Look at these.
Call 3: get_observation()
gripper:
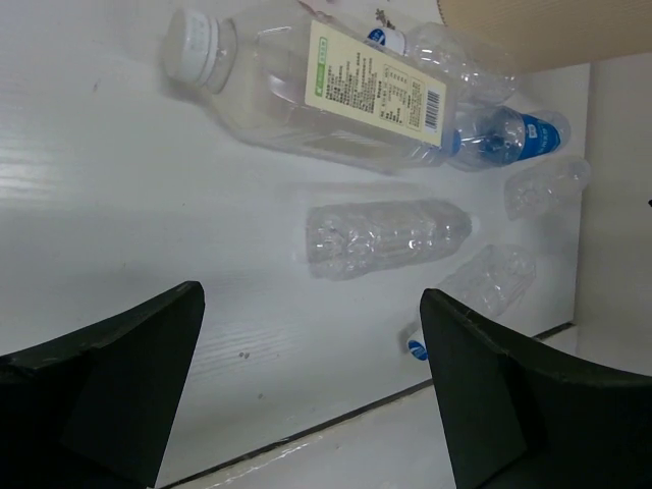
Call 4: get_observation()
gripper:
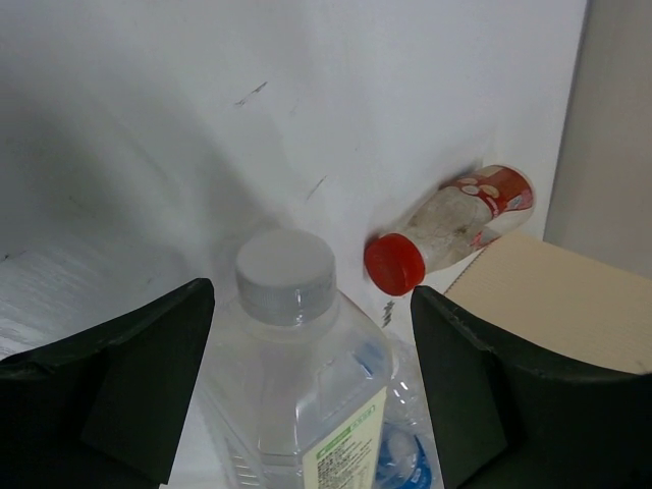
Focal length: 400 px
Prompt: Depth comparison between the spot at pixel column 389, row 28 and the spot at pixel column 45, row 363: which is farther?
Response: spot at pixel column 389, row 28

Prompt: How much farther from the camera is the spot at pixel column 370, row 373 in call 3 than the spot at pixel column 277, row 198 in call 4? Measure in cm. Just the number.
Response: 21.3

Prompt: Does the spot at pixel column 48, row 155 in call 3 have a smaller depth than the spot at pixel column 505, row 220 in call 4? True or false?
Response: True.

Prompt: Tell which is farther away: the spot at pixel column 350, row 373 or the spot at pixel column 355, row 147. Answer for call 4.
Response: spot at pixel column 355, row 147

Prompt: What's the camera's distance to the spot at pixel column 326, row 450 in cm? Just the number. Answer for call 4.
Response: 16.7

